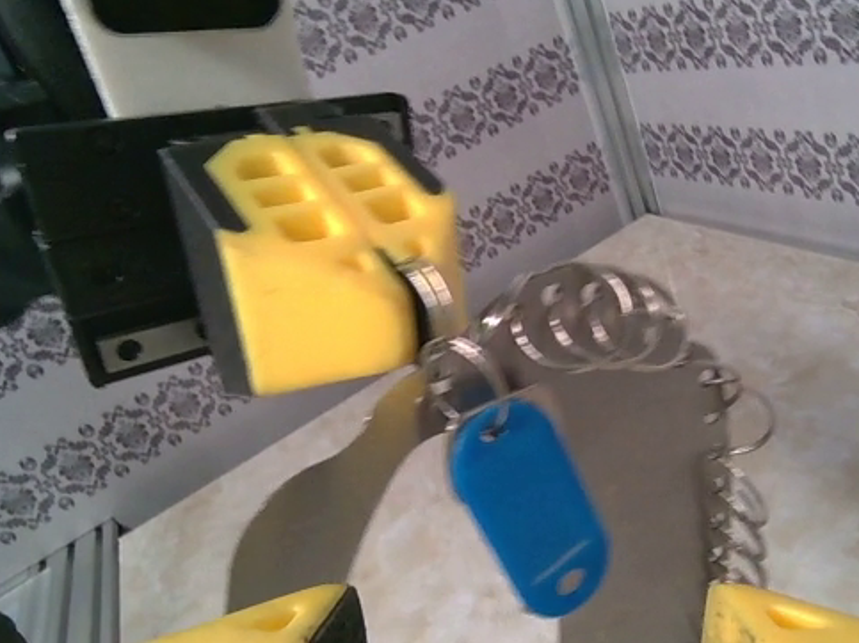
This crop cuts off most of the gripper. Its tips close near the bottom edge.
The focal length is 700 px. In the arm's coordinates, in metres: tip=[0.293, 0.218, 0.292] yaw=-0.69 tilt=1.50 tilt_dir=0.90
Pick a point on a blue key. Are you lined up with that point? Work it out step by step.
Blue key: pixel (518, 482)
Going straight down, the gripper lands: below the image
Gap right in the image ≈ -0.006 m
Gap up in the image ≈ 0.040 m
Image right, in the arm's axes = (cos(yaw), sin(yaw)) = (cos(-0.69), sin(-0.69)) = (0.771, -0.637)
Image up, in the arm's axes = (-sin(yaw), cos(yaw)) = (0.637, 0.771)
Move = gap right × image right + gap up × image up = -0.006 × (0.771, -0.637) + 0.040 × (0.637, 0.771) = (0.021, 0.035) m
Target = tip + move = (0.293, 0.218) + (0.021, 0.035) = (0.314, 0.253) m
Distance to move = √(0.021² + 0.035²) = 0.041 m
Lined up (within 0.02 m)? 0.041 ≥ 0.02, so no
